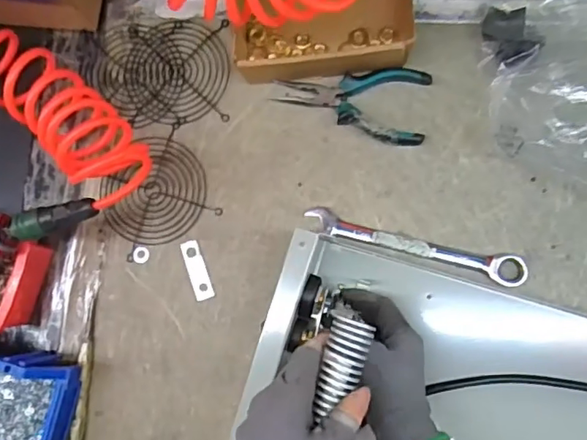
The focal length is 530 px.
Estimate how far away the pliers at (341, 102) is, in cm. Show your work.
Edge pixels: (271, 99), (432, 78)
True size across the view ≈ 16.5 cm
Size in pixels = √((432 − 271)² + (99 − 78)²) = 162 px
Depth = focal length × true size ÷ size in pixels = 530 × 16.5 ÷ 162 = 54.0 cm
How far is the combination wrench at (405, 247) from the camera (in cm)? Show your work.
Edge pixels: (304, 215), (528, 272)
True size across the view ≈ 22.8 cm
Size in pixels = √((528 − 304)² + (272 − 215)²) = 231 px
Depth = focal length × true size ÷ size in pixels = 530 × 22.8 ÷ 231 = 52.3 cm
